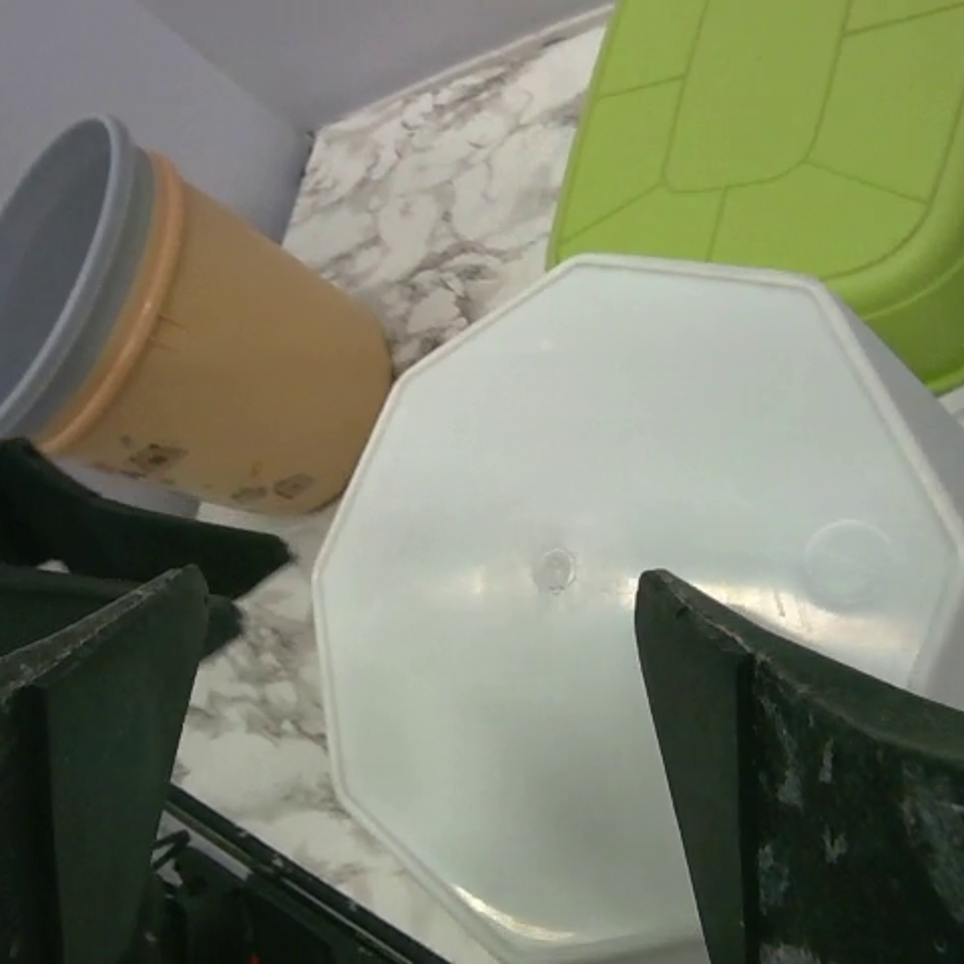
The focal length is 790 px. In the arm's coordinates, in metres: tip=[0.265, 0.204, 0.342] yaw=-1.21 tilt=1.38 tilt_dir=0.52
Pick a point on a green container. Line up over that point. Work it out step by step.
Green container: at (874, 149)
Going straight down, the gripper lands at: (532, 633)
Offset right in the picture ~ 0.086 m
Offset up in the picture ~ 0.264 m
Picture right, in the arm's axes = (cos(yaw), sin(yaw)) = (cos(-1.21), sin(-1.21)) = (0.353, -0.936)
Picture up, in the arm's axes = (-sin(yaw), cos(yaw)) = (0.936, 0.353)
Move = offset right * picture right + offset up * picture up = 0.086 * (0.353, -0.936) + 0.264 * (0.936, 0.353) = (0.277, 0.013) m
Goal = tip + move = (0.265, 0.204) + (0.277, 0.013) = (0.542, 0.217) m
Distance to move = sqrt(0.277**2 + 0.013**2) = 0.277 m
Lined up already (within 0.02 m)? 0.277 >= 0.02, so no
